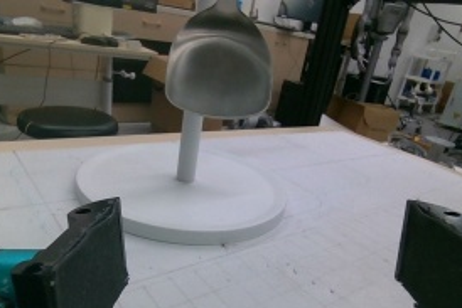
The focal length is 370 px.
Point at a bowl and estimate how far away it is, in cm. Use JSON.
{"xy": [220, 58], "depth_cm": 28.8}
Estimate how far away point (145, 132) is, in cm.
263.5
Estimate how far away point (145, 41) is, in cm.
260.8
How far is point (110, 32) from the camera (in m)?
1.68
